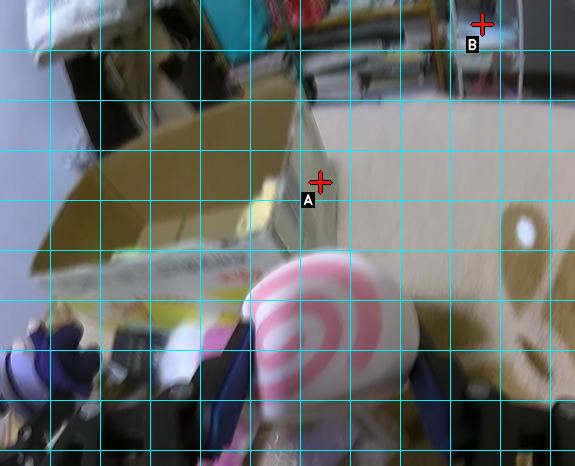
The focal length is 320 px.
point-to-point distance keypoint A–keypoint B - 81 cm.
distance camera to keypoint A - 23 cm.
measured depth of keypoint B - 61 cm.
